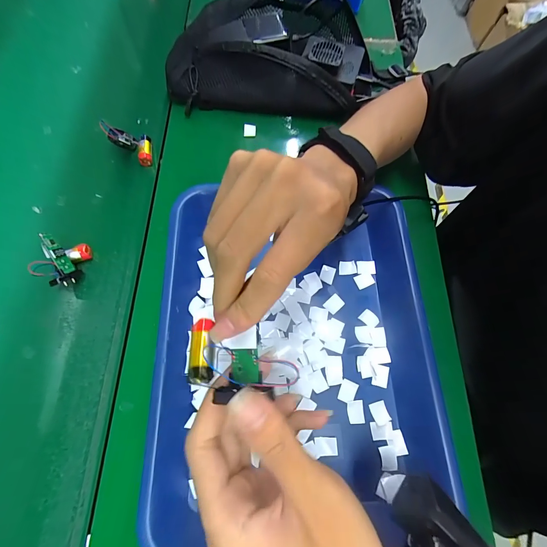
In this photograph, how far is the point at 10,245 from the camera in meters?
0.319

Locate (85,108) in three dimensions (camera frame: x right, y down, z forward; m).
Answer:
(-0.263, -0.231, 0.396)

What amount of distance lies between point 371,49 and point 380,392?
509 mm

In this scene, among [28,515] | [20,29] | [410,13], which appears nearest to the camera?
[28,515]

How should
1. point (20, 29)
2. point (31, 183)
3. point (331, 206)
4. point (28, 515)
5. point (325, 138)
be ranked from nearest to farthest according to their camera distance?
point (331, 206) → point (325, 138) → point (28, 515) → point (31, 183) → point (20, 29)

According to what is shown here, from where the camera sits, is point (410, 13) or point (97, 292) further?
point (410, 13)

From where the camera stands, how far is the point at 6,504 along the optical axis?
9.39 inches

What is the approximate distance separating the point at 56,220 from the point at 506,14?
6.809 feet

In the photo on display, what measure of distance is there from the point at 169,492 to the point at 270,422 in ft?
0.610

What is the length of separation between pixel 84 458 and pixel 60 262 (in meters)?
0.186

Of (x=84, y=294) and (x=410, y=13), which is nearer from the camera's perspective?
(x=84, y=294)

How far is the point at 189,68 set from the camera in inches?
14.48

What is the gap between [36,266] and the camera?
0.279 meters

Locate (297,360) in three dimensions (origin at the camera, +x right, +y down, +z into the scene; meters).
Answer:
(0.024, 0.086, 0.281)

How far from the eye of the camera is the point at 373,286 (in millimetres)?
312

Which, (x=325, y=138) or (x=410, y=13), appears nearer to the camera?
(x=325, y=138)

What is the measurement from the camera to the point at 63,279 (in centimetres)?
28.2

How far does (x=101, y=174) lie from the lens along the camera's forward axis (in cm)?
35.4

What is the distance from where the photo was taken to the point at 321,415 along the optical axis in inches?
7.05

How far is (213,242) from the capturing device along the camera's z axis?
0.485 feet

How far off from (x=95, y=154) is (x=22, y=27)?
0.801 feet

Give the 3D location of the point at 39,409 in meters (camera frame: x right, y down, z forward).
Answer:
(-0.222, 0.128, 0.268)

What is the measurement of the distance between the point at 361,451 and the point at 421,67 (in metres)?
2.375
